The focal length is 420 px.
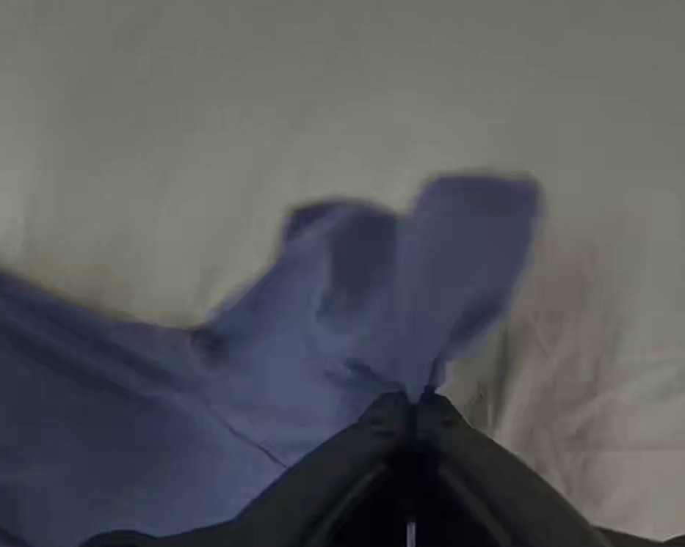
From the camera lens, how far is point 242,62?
0.999 ft

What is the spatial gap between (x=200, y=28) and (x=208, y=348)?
0.284m

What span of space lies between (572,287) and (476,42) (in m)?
0.213

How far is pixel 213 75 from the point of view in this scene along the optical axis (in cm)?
30.3

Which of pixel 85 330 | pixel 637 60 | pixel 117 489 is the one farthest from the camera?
pixel 637 60

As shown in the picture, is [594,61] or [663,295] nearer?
[663,295]

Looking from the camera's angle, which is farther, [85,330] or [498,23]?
[498,23]

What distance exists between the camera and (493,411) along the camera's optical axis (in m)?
0.205

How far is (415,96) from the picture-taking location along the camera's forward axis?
0.275m

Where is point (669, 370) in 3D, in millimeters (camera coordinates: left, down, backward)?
(-190, 66, -193)

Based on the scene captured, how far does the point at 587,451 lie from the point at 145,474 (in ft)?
0.804

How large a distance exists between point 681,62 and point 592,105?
144 millimetres

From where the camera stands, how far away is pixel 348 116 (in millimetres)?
274

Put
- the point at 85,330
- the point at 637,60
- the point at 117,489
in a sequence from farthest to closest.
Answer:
the point at 637,60
the point at 85,330
the point at 117,489

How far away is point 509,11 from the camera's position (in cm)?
30.2

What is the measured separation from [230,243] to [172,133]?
0.109 meters

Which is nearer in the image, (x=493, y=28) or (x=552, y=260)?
(x=552, y=260)

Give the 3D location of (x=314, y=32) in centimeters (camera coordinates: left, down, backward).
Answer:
(3.0, -19.8, -30.9)

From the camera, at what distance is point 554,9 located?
0.300 m

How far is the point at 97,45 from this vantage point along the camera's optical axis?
34.2cm

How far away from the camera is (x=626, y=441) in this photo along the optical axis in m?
0.187

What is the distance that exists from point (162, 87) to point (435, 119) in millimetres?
223

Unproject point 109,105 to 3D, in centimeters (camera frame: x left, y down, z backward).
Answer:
(20.5, -13.4, -30.7)
